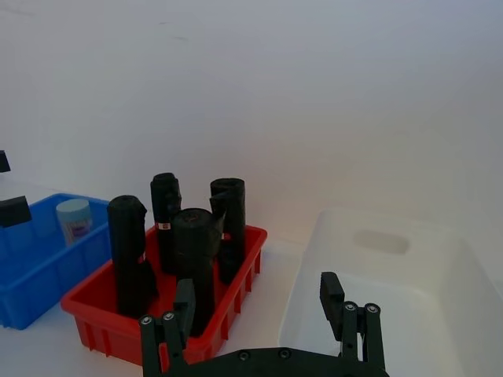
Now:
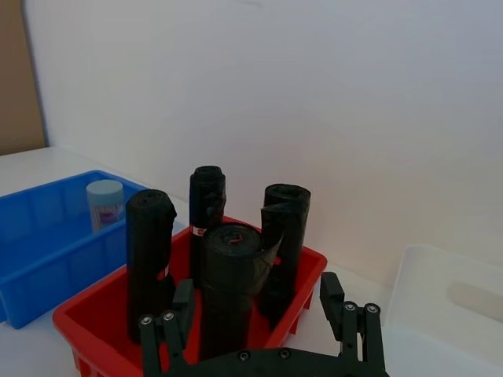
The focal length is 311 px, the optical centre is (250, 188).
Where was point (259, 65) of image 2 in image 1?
[192, 87]
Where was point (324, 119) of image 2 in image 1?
[250, 125]
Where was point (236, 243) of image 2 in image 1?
[194, 220]
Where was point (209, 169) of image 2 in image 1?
[164, 175]
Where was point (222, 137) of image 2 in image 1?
[169, 150]
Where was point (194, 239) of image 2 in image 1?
[160, 232]
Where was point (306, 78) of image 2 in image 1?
[231, 94]
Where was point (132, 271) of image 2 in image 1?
[117, 260]
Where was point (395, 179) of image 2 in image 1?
[308, 164]
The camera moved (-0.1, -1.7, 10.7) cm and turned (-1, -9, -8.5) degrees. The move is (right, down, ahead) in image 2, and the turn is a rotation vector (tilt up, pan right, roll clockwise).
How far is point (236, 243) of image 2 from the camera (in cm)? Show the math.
Match in image 1: (194, 220)
Lens distortion: small
With the camera's turn undone = (194, 220) rotated by (1, 9, 8.5) degrees = (240, 209)
Parallax in y = 209 - 243 = -34 px
Pixels from centre = 209 - 188 = 21 px
Depth = (focal length * move down - pixels from centre * move ahead) / parallax = (311 * (-1.7) - 21 * 10.7) / (-34) = (-528.7 - 224.7) / (-34) = -753.4 / (-34) = 22.2 cm
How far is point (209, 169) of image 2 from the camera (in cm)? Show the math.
Match in image 1: (164, 175)
Lens distortion: small
With the camera's turn undone = (164, 175) rotated by (1, 9, 8.5) degrees = (218, 161)
Parallax in x = 218 - 209 = 9 px, too small to triangulate
Estimated depth ~ 35.2 cm
